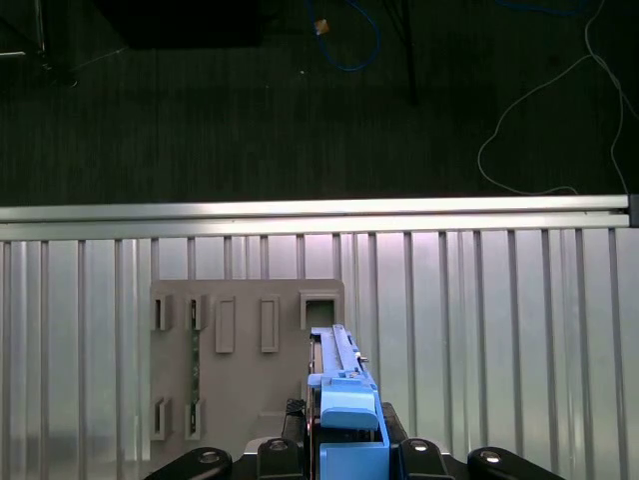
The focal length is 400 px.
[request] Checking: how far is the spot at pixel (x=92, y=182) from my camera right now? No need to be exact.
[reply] 122 cm
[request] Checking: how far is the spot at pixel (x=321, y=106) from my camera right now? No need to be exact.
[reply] 125 cm
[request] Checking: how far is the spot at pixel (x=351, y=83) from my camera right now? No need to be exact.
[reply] 126 cm
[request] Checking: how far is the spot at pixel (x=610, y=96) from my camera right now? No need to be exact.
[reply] 130 cm
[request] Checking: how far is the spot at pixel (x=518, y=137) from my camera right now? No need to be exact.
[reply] 128 cm
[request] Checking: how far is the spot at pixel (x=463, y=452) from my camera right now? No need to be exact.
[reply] 44 cm
